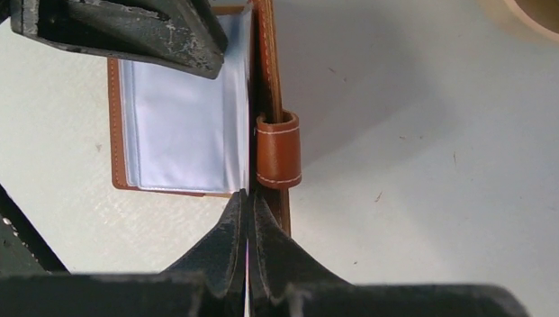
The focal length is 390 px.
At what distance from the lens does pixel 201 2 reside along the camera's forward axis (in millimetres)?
174

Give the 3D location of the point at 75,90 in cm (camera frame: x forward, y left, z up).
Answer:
(22.9, 12.6, 4.2)

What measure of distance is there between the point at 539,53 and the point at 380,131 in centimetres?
7.5

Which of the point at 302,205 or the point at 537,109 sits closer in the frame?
the point at 537,109

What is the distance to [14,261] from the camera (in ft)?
0.90

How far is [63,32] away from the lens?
6.11 inches

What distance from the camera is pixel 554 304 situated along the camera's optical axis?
20.5cm

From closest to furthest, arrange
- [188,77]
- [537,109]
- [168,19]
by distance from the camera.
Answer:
[168,19]
[537,109]
[188,77]

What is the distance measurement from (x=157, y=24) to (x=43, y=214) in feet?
0.58

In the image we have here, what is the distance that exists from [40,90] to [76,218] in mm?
87

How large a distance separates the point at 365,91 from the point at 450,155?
2.04 inches

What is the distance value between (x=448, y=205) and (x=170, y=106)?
0.514 ft

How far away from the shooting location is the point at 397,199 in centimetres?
20.6

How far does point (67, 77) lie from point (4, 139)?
70 millimetres

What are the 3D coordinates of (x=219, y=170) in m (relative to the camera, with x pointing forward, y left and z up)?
(0.220, 0.035, -0.007)

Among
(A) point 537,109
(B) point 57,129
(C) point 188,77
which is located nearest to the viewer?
(A) point 537,109

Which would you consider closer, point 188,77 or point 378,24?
point 378,24

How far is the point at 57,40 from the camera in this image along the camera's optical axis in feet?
0.50

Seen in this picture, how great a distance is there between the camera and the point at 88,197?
24.8cm

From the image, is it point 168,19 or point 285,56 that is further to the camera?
point 285,56

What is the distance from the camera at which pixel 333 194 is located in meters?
0.21

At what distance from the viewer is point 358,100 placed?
7.77 inches

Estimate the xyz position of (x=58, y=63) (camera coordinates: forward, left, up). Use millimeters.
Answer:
(227, 135, 58)
